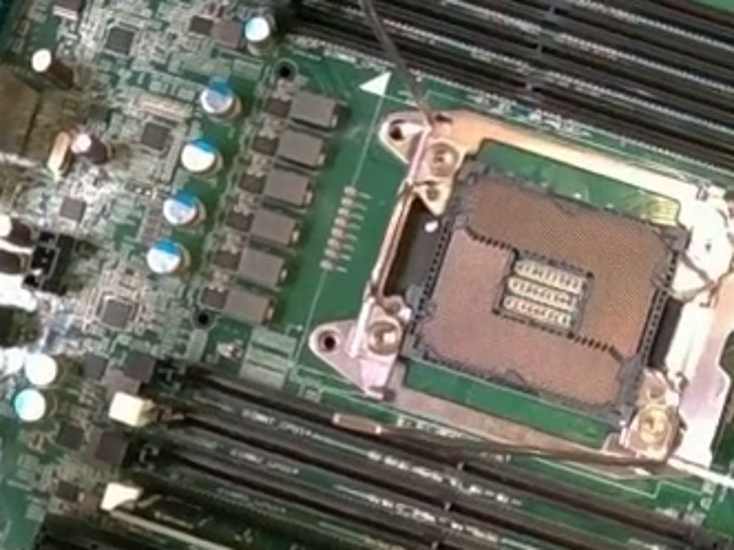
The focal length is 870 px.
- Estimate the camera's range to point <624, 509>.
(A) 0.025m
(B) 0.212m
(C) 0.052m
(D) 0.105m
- B
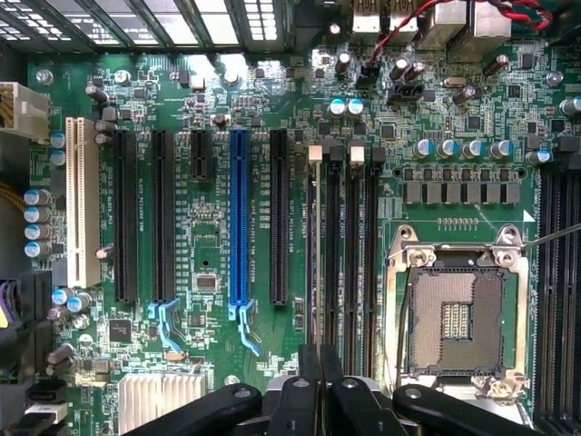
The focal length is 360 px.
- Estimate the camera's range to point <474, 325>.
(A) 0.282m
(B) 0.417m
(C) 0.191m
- C
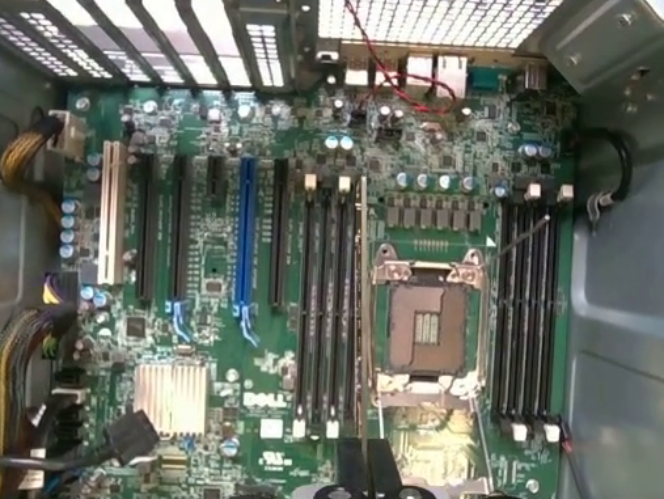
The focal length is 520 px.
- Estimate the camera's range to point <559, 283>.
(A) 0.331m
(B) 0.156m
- A
